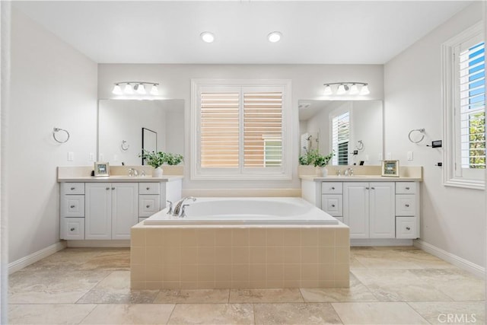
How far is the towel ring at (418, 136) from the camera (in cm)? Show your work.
Endpoints: (407, 136), (425, 136)
Physical size ≈ 19.6 cm
Size in the image = 425 - 407 = 18 px
Focal length ≈ 260 px
Distance = focal length · physical size / size in the image = 260 · 19.6 / 18 = 283.1 cm
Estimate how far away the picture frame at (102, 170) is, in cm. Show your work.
Endpoints: (93, 170), (109, 170)
Physical size ≈ 20.1 cm
Size in the image = 109 - 93 = 16 px
Distance = focal length · physical size / size in the image = 260 · 20.1 / 16 = 326.6 cm
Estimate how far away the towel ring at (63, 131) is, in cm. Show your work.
Endpoints: (52, 135), (70, 135)
Physical size ≈ 19.5 cm
Size in the image = 70 - 52 = 18 px
Distance = focal length · physical size / size in the image = 260 · 19.5 / 18 = 281.7 cm
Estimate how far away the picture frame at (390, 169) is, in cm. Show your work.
Endpoints: (390, 159), (390, 176)
Physical size ≈ 21.3 cm
Size in the image = 176 - 159 = 17 px
Distance = focal length · physical size / size in the image = 260 · 21.3 / 17 = 325.8 cm
